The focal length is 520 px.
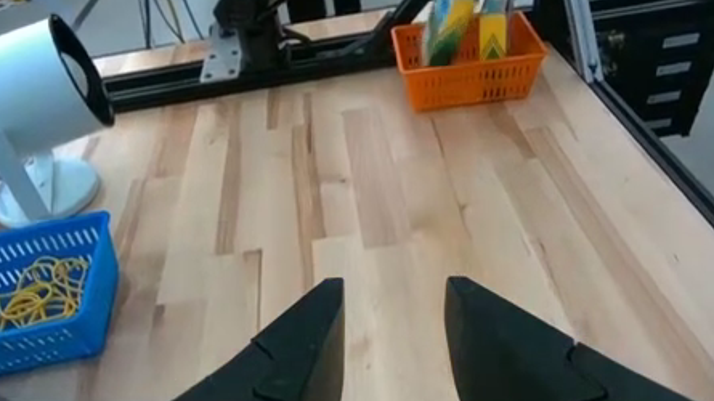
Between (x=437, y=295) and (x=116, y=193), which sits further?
(x=116, y=193)

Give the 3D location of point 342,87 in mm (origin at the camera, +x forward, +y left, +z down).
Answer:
(640, 18, -139)

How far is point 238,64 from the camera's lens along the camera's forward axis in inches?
26.20

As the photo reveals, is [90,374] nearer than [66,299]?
Yes

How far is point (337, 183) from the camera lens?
504mm

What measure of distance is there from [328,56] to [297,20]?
375 mm

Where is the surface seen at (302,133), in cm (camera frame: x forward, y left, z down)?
(57.6, 6.1, -7.4)

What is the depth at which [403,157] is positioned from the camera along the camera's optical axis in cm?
52.2

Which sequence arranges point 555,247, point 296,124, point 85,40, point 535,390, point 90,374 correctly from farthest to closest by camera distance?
point 85,40 > point 296,124 > point 555,247 > point 90,374 > point 535,390

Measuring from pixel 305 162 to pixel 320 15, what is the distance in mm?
559

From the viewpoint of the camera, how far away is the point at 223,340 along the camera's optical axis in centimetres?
38.5

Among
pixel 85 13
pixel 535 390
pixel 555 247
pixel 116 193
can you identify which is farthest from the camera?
pixel 85 13

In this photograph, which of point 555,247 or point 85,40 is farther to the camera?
point 85,40

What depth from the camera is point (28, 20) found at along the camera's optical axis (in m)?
3.460

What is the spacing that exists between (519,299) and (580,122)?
0.239 meters

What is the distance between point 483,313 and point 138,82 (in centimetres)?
69.5

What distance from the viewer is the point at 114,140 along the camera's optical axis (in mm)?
612

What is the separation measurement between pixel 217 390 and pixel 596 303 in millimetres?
364

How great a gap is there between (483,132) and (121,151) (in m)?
0.406

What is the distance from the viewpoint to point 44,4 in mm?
3610

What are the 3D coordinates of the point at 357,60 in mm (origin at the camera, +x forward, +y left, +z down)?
(657, 1, -177)

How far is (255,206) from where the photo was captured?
49.4 cm

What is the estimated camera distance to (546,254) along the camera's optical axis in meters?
0.408
